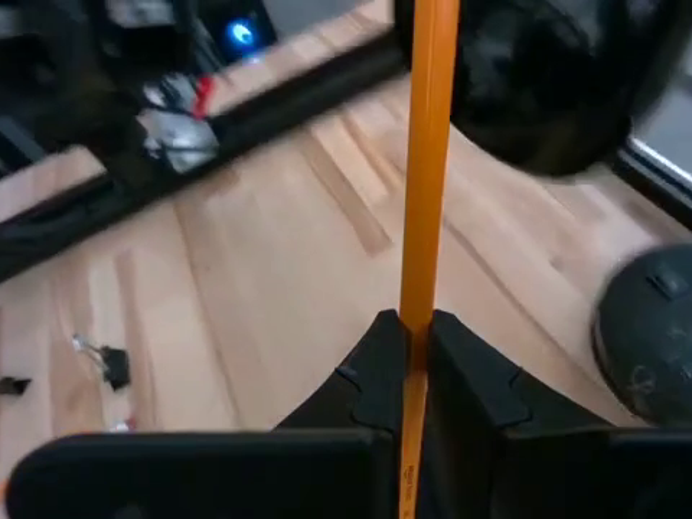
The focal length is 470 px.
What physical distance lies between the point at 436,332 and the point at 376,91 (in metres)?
0.477

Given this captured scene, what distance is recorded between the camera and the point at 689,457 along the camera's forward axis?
0.108ft

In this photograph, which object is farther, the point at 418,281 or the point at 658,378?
the point at 658,378

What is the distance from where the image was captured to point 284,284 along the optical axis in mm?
400

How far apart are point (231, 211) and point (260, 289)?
107 millimetres

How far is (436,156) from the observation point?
8.3 cm

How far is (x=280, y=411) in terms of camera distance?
13.19 inches

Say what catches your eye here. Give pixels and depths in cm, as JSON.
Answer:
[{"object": "orange pencil", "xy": [427, 188], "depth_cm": 8.5}]

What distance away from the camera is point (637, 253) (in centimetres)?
29.4

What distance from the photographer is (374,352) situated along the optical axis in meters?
0.082

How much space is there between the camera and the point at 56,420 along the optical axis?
0.384m

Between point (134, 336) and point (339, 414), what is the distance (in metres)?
0.396

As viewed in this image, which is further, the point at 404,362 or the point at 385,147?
the point at 385,147

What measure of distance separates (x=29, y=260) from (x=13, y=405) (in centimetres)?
16.0

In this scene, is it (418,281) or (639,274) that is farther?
(639,274)

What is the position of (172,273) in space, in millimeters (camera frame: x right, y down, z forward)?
(-159, 13, 444)

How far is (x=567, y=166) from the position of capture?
0.197m

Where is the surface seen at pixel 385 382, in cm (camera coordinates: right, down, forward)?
(0.6, 1.8, 7.0)
